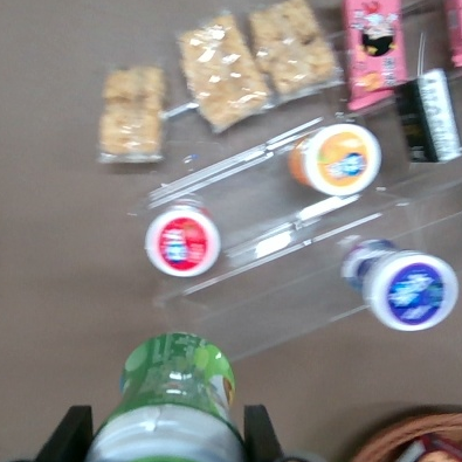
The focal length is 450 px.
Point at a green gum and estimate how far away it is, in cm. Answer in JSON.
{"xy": [165, 435], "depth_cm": 12.5}
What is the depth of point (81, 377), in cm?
57.9
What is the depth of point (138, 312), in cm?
56.0
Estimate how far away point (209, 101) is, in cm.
46.7
